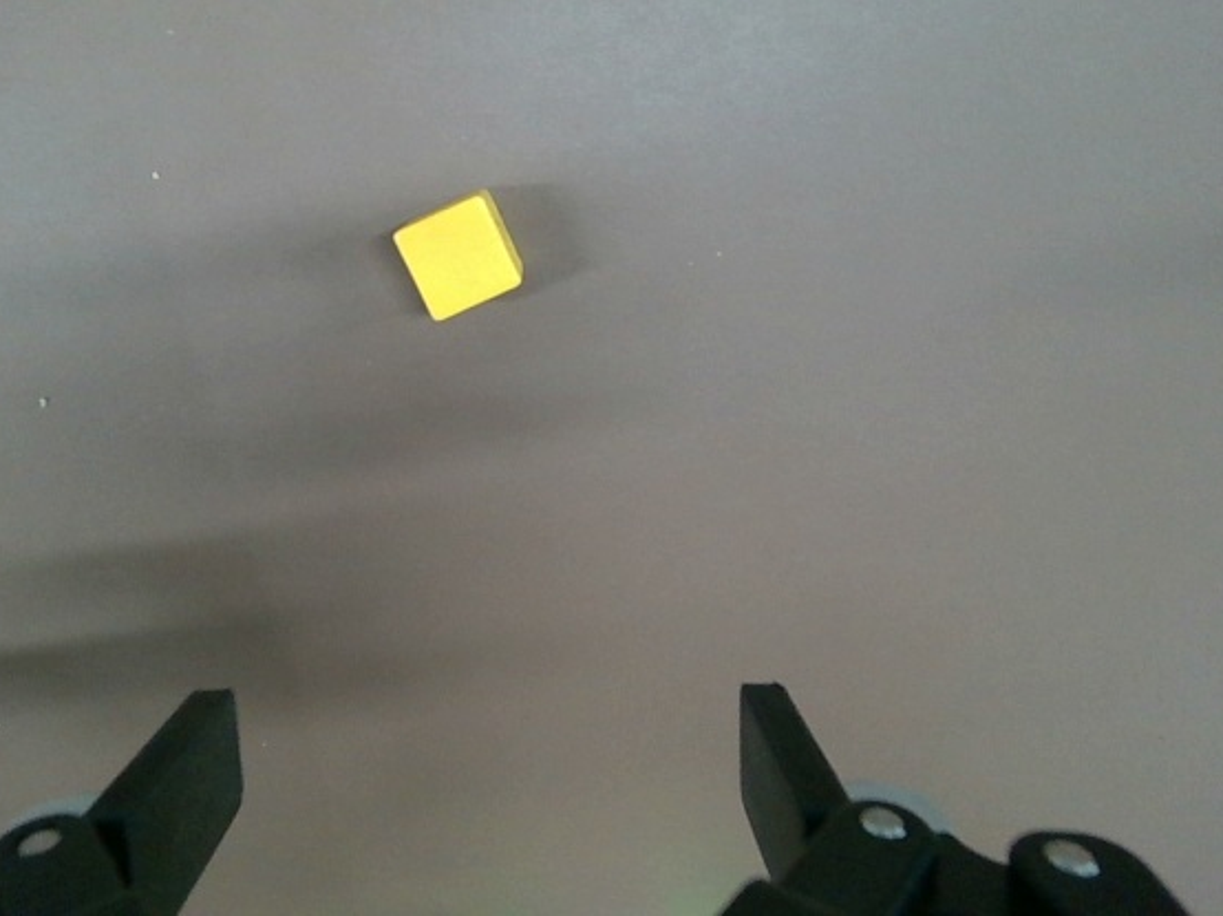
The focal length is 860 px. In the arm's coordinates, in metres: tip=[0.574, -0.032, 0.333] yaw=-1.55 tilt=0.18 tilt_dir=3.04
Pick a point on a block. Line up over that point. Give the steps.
Block: at (455, 254)
Where the gripper would land: (532, 325)
Offset right in the image ~ -0.037 m
Offset up in the image ~ 0.046 m
Image right, in the arm's axes = (cos(yaw), sin(yaw)) = (cos(-1.55), sin(-1.55)) = (0.021, -1.000)
Image up, in the arm's axes = (-sin(yaw), cos(yaw)) = (1.000, 0.021)
Move = offset right * image right + offset up * image up = -0.037 * (0.021, -1.000) + 0.046 * (1.000, 0.021) = (0.045, 0.038) m
Goal = tip + move = (0.574, -0.032) + (0.045, 0.038) = (0.619, 0.006) m
Length of the move = sqrt(0.045**2 + 0.038**2) = 0.059 m
Lined up already (within 0.02 m)? 0.059 >= 0.02, so no
